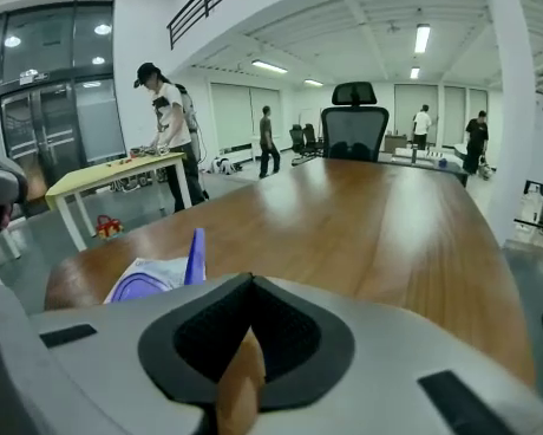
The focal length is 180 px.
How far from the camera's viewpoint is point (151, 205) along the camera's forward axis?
254.5 cm

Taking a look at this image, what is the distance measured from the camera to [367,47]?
7.891 ft

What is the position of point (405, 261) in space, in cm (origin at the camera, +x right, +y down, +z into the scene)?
(18.3, 6.5, 21.8)

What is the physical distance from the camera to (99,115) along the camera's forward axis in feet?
7.74

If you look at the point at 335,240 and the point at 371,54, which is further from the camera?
the point at 371,54

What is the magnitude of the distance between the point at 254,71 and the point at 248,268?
5.61m

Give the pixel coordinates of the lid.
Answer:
[195,254]

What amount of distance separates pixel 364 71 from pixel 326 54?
174.8 cm

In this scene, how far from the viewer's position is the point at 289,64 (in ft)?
11.42

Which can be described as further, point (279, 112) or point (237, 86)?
point (279, 112)

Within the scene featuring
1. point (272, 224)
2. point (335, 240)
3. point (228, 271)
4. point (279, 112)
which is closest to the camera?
point (228, 271)

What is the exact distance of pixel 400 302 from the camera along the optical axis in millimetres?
170

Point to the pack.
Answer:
[144, 279]

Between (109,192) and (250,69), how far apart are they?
4828 mm

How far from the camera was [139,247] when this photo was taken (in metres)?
0.28

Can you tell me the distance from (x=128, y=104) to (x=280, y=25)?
3.38 meters

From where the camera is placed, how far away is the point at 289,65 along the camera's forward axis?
354.9cm

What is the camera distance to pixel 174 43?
2.44 m

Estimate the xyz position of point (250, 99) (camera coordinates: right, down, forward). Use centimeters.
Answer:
(-62.3, -378.7, 495.9)
